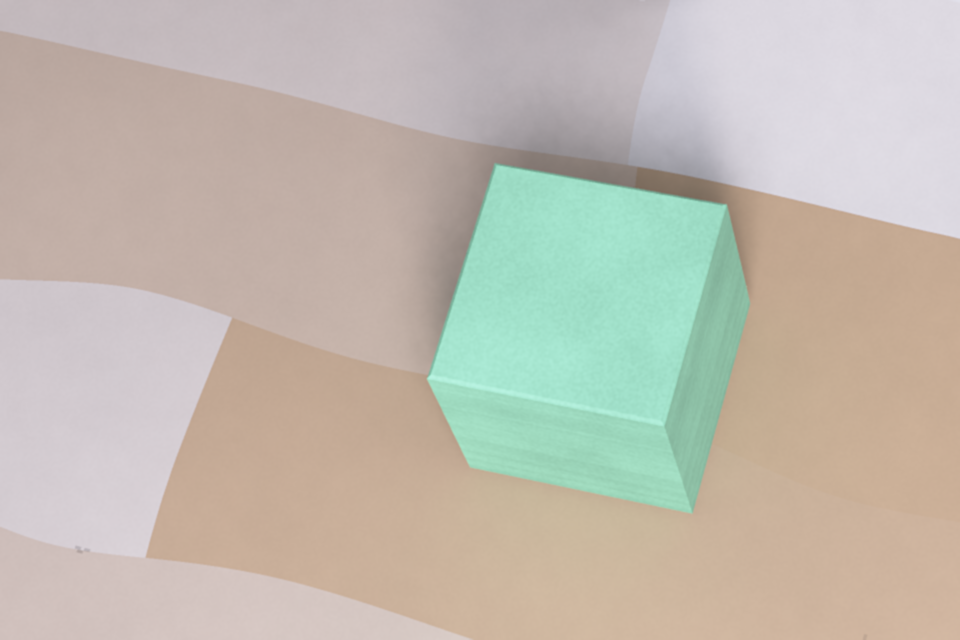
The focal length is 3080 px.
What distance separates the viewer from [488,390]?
583 mm

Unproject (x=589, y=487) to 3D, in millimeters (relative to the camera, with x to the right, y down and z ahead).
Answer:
(22, 34, 618)

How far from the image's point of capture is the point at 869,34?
2.144 ft

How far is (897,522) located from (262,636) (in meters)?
0.129

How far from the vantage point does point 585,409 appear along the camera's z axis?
0.578m

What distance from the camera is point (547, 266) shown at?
1.940 ft

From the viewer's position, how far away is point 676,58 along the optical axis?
659 millimetres

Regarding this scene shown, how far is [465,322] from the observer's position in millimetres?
590

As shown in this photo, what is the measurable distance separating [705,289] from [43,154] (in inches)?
6.65

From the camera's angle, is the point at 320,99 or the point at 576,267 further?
the point at 320,99

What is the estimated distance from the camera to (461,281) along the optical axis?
1.947 ft

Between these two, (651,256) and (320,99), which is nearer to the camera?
(651,256)

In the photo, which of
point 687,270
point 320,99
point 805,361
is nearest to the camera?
point 687,270

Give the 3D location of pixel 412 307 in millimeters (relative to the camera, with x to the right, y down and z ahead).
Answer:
(-14, -3, 646)

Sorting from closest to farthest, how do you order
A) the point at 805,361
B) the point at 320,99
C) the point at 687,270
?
the point at 687,270 → the point at 805,361 → the point at 320,99

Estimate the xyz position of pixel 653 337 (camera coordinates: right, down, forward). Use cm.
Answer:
(3.3, 0.3, 58.1)

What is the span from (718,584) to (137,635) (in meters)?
0.119

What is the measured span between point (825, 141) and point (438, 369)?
11.0 centimetres

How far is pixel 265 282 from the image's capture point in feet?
2.148

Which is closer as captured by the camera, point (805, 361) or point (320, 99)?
point (805, 361)

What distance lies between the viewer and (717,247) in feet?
1.935

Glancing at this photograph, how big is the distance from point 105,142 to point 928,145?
0.179 m
